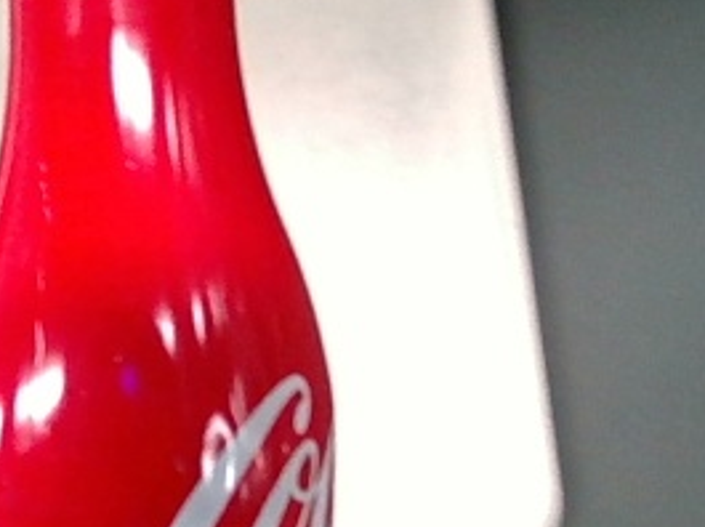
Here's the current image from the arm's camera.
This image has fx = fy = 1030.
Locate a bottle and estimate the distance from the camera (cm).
column 139, row 334, 11 cm
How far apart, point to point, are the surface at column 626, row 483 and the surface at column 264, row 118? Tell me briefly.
Just about 19 cm.
